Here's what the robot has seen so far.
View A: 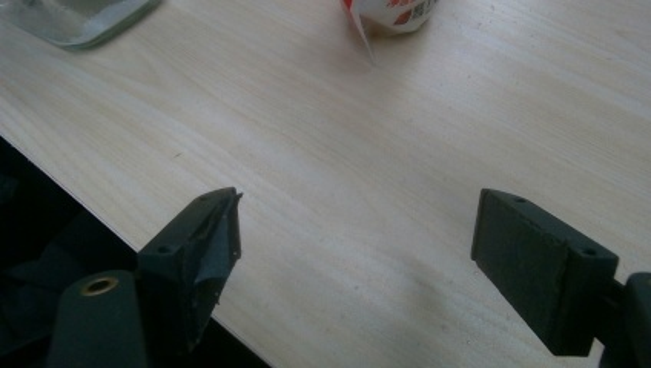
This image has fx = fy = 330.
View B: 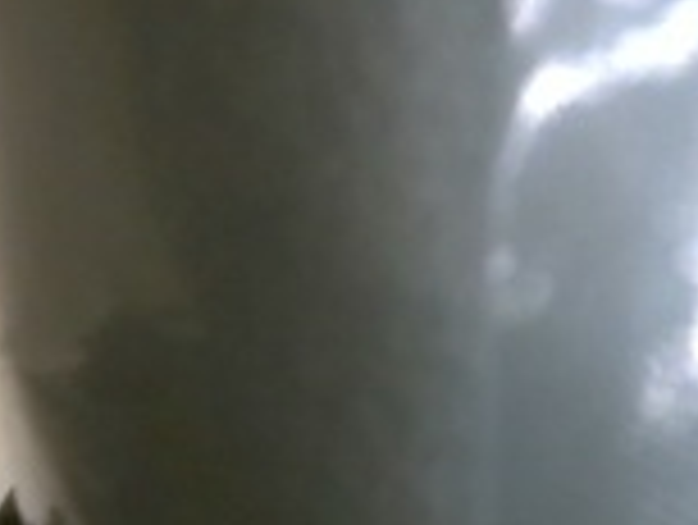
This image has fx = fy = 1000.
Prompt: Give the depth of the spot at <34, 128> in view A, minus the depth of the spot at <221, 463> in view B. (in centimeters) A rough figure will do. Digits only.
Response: 9

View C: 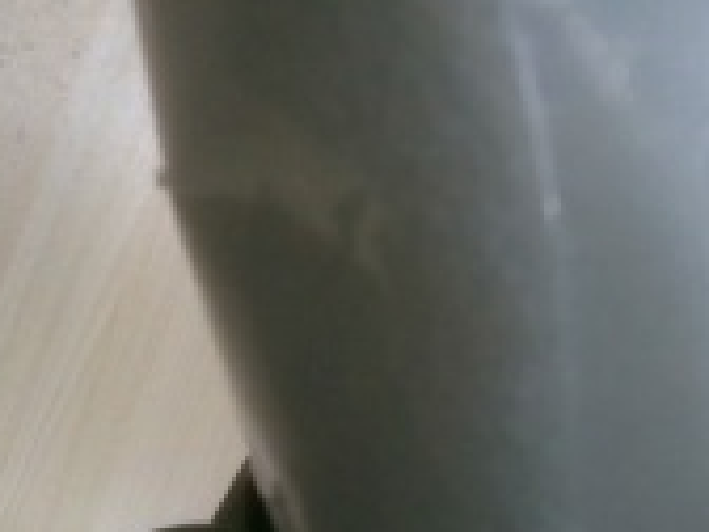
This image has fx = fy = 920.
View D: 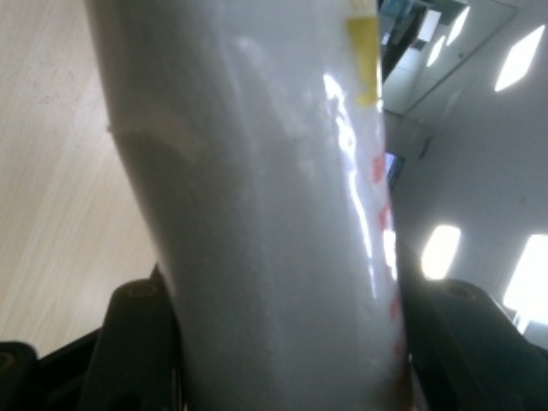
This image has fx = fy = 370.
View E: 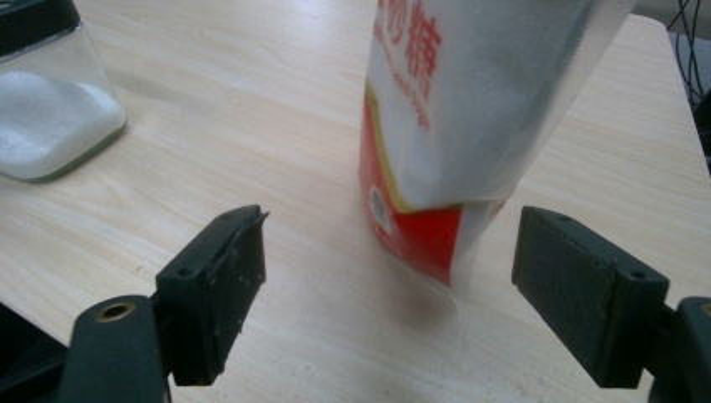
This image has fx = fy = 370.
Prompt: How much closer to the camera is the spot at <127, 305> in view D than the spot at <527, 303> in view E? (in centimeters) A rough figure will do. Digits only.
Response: 10

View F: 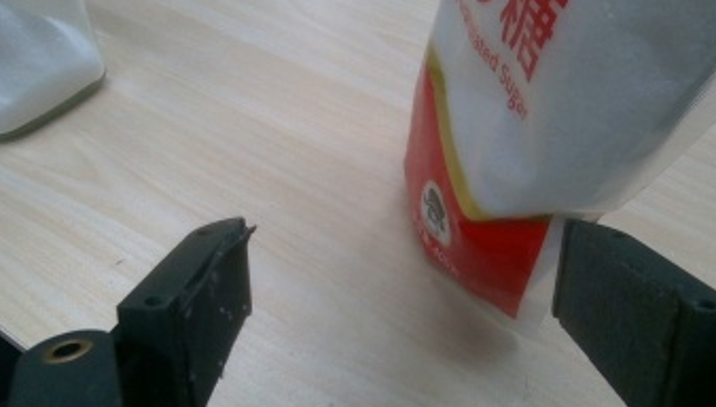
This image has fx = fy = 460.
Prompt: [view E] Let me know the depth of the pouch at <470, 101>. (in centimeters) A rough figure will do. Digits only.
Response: 9

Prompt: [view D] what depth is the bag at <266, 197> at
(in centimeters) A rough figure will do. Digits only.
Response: 6

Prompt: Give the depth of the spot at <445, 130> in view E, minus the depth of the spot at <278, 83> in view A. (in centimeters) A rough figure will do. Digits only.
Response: -7

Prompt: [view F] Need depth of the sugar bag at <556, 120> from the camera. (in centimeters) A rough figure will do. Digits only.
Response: 10

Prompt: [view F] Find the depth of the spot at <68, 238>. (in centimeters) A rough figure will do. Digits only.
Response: 17

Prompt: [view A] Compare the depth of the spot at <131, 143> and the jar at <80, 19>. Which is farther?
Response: jar at <80, 19>

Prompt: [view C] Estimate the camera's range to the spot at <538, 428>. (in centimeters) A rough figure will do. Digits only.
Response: 6

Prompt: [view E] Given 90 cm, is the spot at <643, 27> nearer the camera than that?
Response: Yes

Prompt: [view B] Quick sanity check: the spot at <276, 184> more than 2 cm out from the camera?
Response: Yes

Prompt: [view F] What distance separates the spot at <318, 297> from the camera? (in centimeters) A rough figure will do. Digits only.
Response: 17

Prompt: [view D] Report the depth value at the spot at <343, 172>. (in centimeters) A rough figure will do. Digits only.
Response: 6

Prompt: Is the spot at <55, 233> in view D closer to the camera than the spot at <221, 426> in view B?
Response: No

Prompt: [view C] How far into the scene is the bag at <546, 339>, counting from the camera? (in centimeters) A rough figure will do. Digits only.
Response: 6

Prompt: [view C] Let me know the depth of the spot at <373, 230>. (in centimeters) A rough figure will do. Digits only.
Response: 6

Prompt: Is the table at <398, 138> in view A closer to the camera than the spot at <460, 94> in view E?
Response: No

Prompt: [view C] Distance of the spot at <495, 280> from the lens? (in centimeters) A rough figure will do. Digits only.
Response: 6

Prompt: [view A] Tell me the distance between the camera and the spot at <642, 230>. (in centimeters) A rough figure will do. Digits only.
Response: 14

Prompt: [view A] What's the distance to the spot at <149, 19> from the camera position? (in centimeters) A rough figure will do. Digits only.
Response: 19

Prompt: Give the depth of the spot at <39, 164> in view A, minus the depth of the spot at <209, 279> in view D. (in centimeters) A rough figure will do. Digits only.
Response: 8

